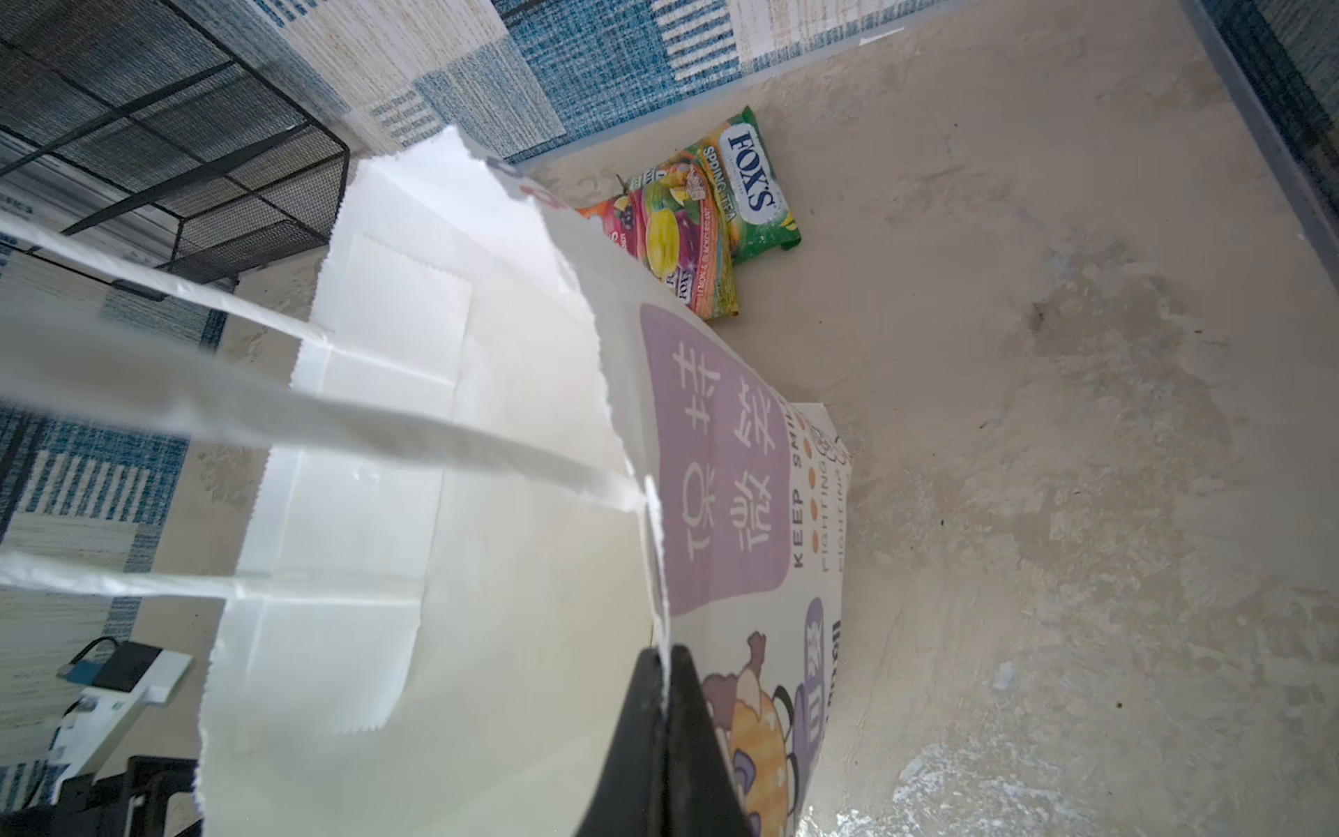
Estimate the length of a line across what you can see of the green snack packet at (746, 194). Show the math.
Real size ≈ 11.8 cm
Edge pixels: (715, 129), (772, 246)
Apparent size = √((772 − 715)² + (246 − 129)²) = 130 px
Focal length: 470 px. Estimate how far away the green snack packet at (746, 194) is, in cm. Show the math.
Distance = focal length × real size / apparent size = 470 × 11.8 / 130 = 42.7 cm
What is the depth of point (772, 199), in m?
0.392
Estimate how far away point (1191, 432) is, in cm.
27.7
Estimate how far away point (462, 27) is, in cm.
46.5
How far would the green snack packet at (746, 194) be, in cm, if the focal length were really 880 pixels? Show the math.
Distance = focal length × real size / apparent size = 880 × 11.8 / 130 = 79.9 cm
